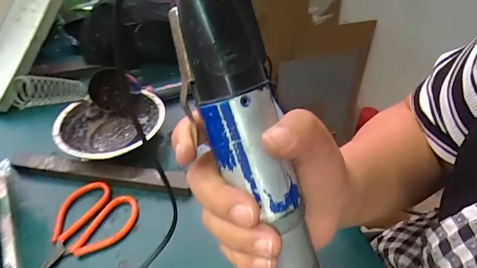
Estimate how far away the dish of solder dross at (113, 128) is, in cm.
39.9
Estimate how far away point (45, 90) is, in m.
0.340
